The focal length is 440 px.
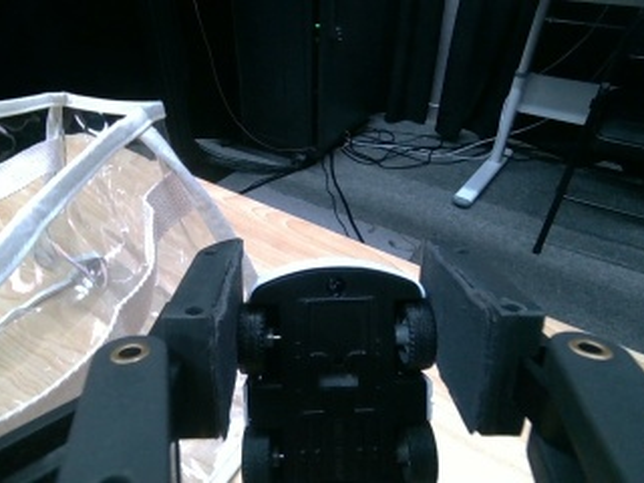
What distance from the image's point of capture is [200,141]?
1709 millimetres

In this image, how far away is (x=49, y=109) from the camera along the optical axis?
331 mm

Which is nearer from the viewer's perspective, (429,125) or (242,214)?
(242,214)

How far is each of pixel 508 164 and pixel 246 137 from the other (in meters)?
1.057

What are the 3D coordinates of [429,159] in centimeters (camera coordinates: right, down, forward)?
(44.2, -33.7, 183.8)

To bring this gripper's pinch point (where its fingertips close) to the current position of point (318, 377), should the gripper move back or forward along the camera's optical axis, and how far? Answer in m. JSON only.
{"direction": "back", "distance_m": 0.022}

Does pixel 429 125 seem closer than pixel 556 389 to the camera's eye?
No

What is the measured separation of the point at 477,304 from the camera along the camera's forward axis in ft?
0.250

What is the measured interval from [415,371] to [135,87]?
5.354 feet

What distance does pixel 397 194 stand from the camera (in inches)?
64.53

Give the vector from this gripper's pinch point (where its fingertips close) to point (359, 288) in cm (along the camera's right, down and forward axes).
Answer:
(0.6, 0.4, -2.0)

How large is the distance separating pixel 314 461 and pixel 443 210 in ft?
5.067

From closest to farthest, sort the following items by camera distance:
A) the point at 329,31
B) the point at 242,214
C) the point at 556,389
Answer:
the point at 556,389 → the point at 242,214 → the point at 329,31

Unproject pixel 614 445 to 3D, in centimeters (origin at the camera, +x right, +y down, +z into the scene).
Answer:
(3.3, 2.3, 5.1)

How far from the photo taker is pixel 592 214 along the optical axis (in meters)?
1.552

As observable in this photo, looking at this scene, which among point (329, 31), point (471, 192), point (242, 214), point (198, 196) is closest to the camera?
point (198, 196)

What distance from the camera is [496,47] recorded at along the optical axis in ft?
5.678

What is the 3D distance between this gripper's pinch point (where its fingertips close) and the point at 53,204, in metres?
0.112

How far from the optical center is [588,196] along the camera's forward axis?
163.9 centimetres

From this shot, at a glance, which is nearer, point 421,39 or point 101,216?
point 101,216

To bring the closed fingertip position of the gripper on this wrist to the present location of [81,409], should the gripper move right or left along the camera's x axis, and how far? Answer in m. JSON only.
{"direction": "left", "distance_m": 0.032}

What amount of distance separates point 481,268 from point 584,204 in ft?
5.727

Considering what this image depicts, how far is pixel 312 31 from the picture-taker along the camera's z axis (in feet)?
4.595

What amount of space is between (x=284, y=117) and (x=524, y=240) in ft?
3.020

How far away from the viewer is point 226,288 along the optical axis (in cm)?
8.2

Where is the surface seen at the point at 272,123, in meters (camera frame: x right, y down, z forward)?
(-0.186, -0.442, 1.634)

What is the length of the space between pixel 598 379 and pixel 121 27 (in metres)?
1.606
